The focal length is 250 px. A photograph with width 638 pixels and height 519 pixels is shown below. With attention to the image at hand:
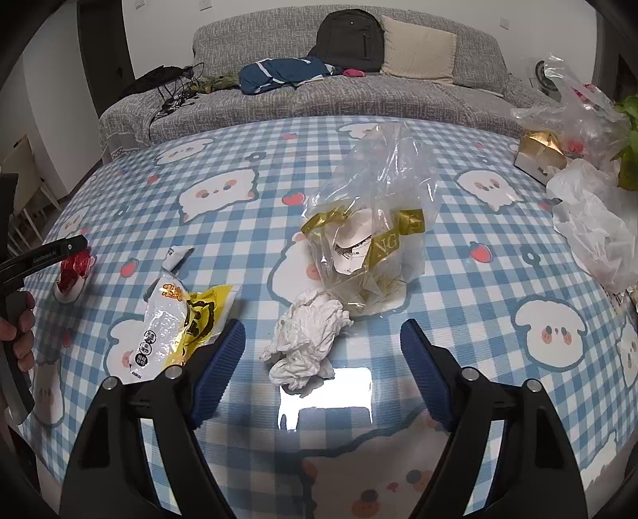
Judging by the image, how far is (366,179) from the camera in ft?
0.486

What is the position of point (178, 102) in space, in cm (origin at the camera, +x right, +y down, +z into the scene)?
(-68.1, -73.0, 81.4)

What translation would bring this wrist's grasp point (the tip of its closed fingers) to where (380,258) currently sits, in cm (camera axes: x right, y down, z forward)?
(3.0, -3.7, 0.6)

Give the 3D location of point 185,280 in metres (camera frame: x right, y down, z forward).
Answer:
(-0.118, 0.018, 0.183)

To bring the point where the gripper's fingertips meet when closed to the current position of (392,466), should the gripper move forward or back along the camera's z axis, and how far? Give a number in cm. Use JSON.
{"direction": "back", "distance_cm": 3.0}

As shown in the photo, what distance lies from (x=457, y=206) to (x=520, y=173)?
207 millimetres

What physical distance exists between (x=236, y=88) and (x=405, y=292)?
1142mm

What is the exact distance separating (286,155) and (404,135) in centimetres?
20.2

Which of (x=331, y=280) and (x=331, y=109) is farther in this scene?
(x=331, y=109)

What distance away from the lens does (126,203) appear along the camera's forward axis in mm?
269

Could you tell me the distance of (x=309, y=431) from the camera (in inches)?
4.57

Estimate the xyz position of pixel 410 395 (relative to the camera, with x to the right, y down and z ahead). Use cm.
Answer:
(5.2, 8.2, 12.6)

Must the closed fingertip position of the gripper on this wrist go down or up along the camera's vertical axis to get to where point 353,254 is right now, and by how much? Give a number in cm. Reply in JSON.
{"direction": "up", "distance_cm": 4.0}

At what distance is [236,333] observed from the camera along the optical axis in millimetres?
98

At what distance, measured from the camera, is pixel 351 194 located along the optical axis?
6.13 inches

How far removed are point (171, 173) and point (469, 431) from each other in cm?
41.4

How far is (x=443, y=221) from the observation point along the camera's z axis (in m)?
0.217

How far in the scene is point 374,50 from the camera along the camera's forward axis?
2.935 ft

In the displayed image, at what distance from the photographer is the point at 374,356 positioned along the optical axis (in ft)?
0.473

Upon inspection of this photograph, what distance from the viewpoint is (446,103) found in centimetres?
70.6

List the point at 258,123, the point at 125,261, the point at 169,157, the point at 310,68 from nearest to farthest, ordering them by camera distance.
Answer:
the point at 125,261
the point at 169,157
the point at 258,123
the point at 310,68

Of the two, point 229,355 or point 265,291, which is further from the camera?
point 265,291

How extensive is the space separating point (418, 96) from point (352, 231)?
86.6 cm

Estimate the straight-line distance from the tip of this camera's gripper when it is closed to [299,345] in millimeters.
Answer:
21

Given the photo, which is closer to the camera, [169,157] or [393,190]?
[393,190]

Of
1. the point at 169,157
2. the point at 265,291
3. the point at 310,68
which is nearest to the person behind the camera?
the point at 265,291

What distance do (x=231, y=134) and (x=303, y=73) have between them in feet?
2.498
